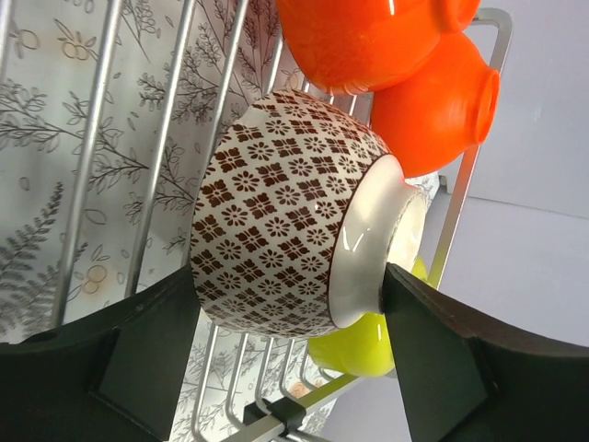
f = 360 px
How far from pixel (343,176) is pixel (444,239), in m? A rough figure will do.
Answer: ~0.19 m
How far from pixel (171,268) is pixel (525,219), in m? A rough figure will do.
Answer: ~0.53 m
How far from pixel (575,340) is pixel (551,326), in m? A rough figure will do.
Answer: ~0.03 m
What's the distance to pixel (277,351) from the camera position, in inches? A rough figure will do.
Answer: ~12 in
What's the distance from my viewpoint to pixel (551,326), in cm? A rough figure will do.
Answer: ~44 cm
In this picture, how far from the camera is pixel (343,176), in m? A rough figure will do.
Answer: ~0.12 m
